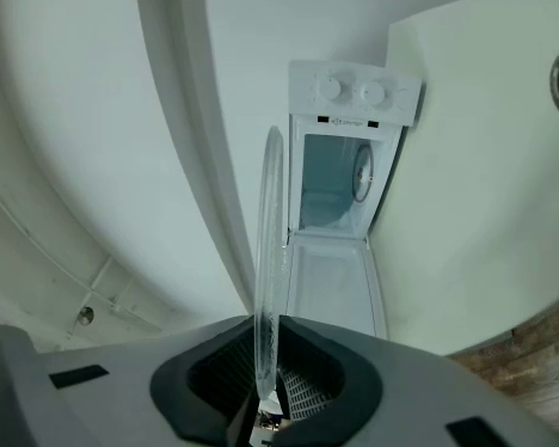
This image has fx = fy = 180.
more distant: the microwave at (341,176) or the surface at (147,322) = surface at (147,322)
camera-to-surface at (378,224) distance (m) = 0.481
the surface at (216,316) depth from viewpoint (m) = 2.452
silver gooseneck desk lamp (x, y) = No silver gooseneck desk lamp in this image
